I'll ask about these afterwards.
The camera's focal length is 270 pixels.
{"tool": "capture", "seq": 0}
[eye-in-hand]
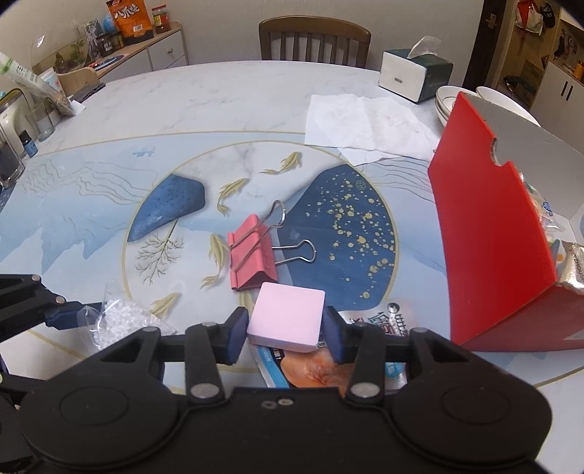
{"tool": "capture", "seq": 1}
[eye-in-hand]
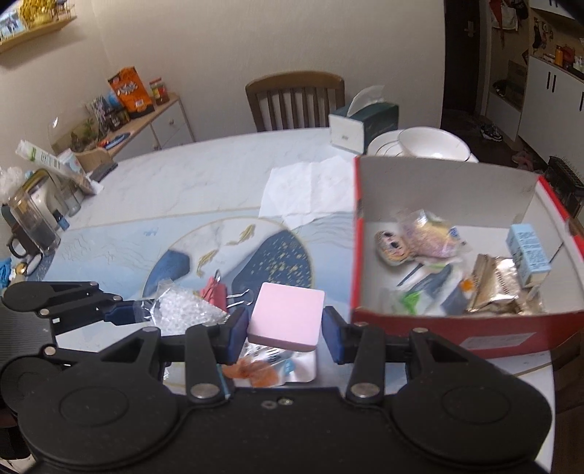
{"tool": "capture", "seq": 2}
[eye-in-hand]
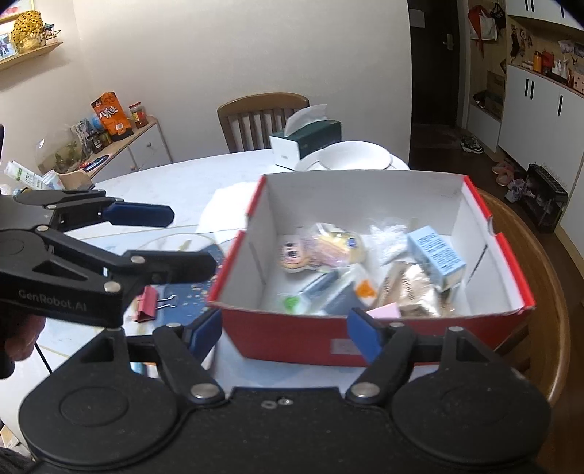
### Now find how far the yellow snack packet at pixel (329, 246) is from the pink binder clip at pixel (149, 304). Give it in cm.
25.4 cm

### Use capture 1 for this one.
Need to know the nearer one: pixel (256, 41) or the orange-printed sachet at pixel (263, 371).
the orange-printed sachet at pixel (263, 371)

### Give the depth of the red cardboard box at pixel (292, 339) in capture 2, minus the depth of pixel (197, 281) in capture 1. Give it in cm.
-13.5 cm

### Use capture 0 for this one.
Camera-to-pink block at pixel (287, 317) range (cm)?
14.1 cm

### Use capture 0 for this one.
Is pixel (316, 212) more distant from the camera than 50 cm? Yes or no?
no

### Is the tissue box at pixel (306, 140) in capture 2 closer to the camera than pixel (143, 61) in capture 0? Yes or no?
yes

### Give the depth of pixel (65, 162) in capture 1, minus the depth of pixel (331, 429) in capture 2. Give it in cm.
59.5 cm

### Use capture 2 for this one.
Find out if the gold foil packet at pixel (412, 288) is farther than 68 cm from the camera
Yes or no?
no

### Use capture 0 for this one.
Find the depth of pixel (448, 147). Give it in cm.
22.1 cm

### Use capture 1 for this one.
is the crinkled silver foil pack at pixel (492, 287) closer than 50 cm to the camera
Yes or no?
yes

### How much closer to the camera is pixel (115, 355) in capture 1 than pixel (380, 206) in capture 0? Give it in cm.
17.7 cm

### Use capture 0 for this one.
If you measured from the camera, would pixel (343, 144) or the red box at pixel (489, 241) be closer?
the red box at pixel (489, 241)

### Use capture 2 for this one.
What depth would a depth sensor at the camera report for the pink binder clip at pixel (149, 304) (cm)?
33.9 cm

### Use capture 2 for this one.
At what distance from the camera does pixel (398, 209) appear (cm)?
35.2 cm

